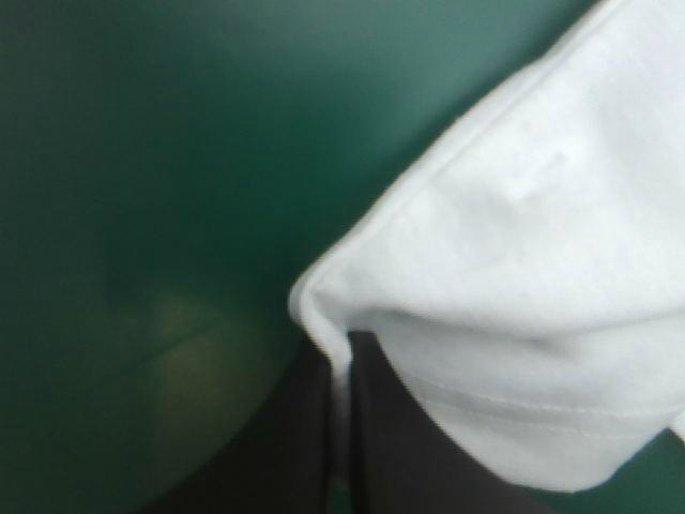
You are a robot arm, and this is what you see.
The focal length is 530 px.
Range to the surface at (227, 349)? The surface at (227, 349) sits about 12.3 cm away.
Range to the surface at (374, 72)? The surface at (374, 72) sits about 10.8 cm away.
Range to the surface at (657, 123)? The surface at (657, 123) sits about 10.4 cm away.
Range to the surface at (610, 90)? The surface at (610, 90) sits about 10.4 cm away.
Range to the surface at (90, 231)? The surface at (90, 231) sits about 11.6 cm away.
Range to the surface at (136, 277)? The surface at (136, 277) sits about 11.9 cm away.
